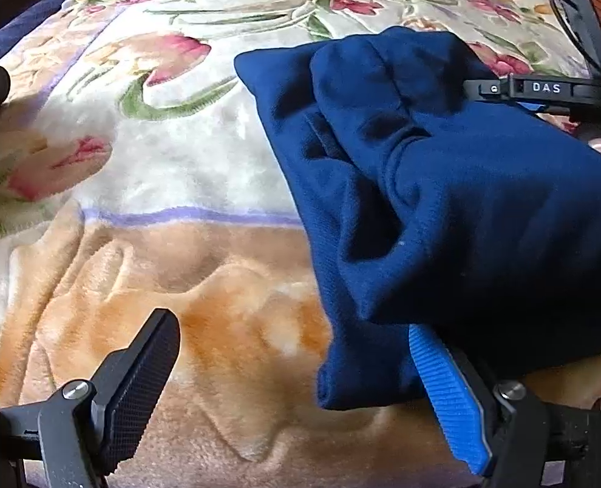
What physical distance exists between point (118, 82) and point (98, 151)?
0.109m

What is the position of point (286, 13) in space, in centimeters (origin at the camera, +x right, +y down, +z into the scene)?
(-1.8, -30.2, 42.5)

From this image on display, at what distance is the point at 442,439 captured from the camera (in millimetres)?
125

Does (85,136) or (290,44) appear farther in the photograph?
(290,44)

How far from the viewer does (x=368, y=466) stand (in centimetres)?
11.8

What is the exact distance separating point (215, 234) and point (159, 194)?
48 millimetres

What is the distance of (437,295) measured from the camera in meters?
0.098

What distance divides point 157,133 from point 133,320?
158 millimetres

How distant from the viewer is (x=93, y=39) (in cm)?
36.3

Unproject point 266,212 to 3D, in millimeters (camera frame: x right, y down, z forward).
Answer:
(-18, -16, 196)

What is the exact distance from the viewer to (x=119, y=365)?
0.271ft

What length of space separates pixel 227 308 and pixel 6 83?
0.334 m

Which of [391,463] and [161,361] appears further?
[391,463]

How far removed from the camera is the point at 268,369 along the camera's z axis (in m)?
0.133

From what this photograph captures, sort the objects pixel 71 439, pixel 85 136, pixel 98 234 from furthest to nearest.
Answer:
1. pixel 85 136
2. pixel 98 234
3. pixel 71 439

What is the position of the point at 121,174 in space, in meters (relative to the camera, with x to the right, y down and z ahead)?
(-0.110, -0.041, 0.209)

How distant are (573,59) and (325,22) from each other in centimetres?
46.8

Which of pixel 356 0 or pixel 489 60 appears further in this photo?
pixel 356 0

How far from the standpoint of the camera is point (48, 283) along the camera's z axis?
14.2cm

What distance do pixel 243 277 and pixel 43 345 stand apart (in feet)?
0.301

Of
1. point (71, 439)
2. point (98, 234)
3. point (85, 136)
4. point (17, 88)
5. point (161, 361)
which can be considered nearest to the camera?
point (71, 439)

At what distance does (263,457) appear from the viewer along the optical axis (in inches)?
4.51

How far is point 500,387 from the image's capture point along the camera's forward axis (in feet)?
0.250
